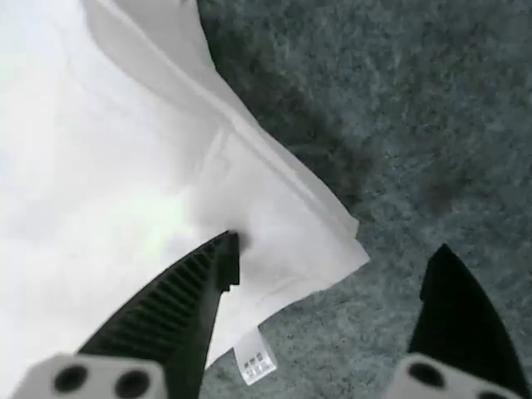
Checking: how far is the folded white shirt from my camera right now? I need it in metres. -> 0.129
I'd like to know the width of the small label tag. I need it in metres. -> 0.014
how far away is the folded white shirt at x=99, y=166 from the small label tag at x=253, y=361
I need it in metres. -> 0.092
